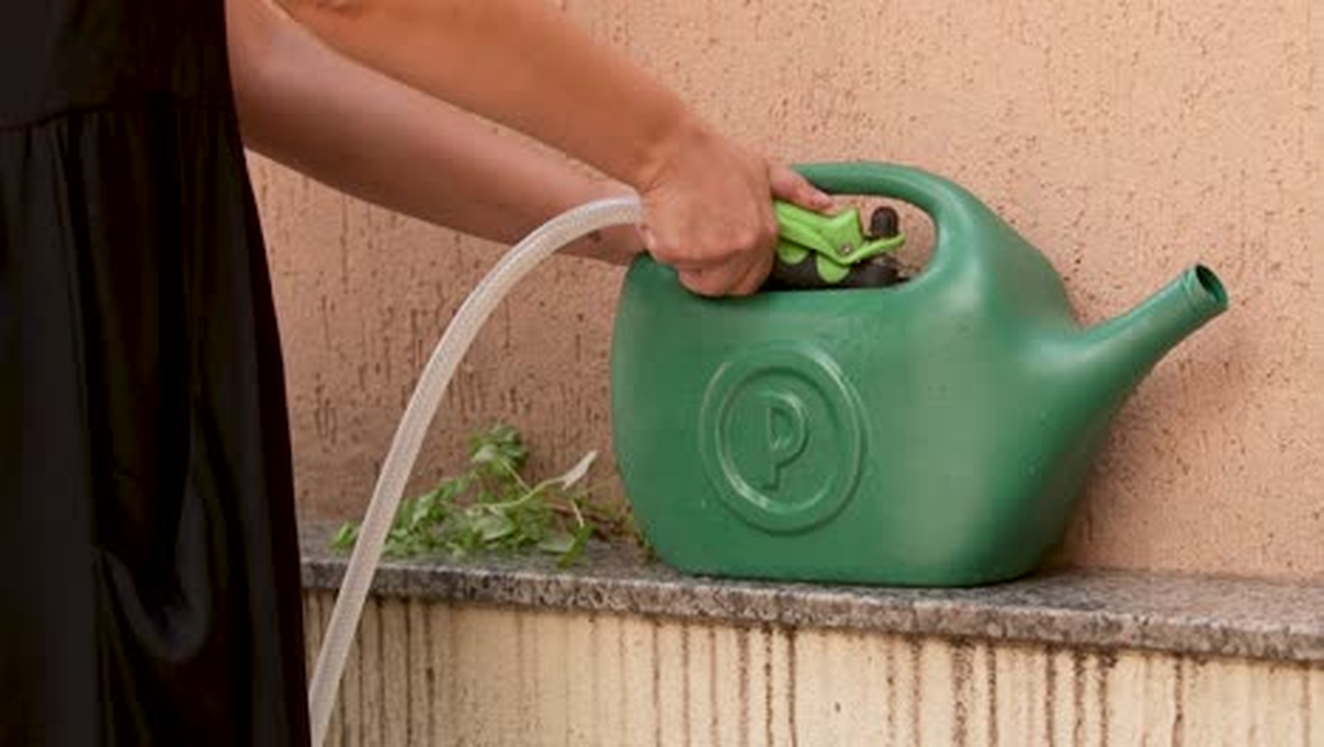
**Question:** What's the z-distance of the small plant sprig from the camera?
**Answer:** 2.29 m

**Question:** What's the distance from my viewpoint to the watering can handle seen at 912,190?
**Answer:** 2.11 m

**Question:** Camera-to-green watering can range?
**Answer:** 2.07 m

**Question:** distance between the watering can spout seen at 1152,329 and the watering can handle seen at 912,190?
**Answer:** 0.19 m

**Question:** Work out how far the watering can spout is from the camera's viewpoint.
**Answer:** 2.02 m

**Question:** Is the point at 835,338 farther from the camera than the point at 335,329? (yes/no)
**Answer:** no

